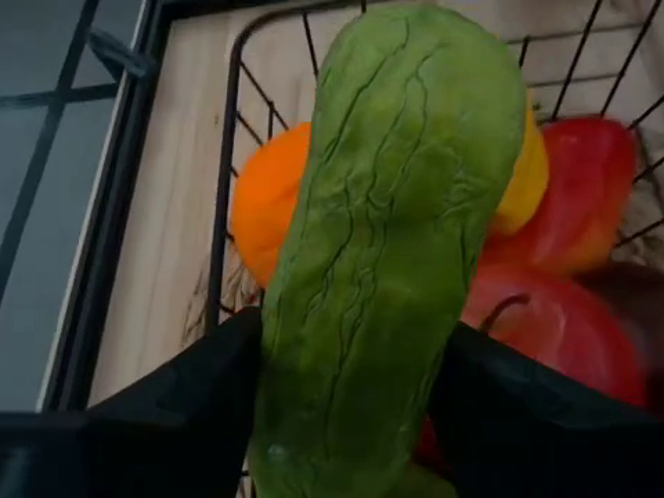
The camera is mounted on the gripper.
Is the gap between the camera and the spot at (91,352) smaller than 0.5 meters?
yep

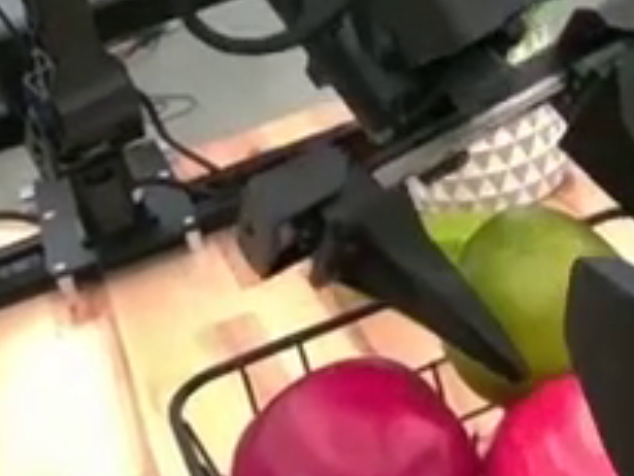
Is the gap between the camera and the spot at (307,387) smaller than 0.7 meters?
yep

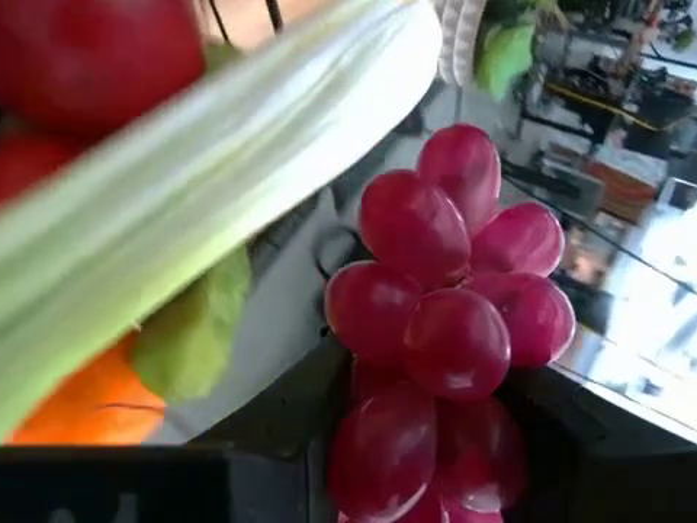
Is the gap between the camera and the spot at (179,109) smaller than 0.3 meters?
yep

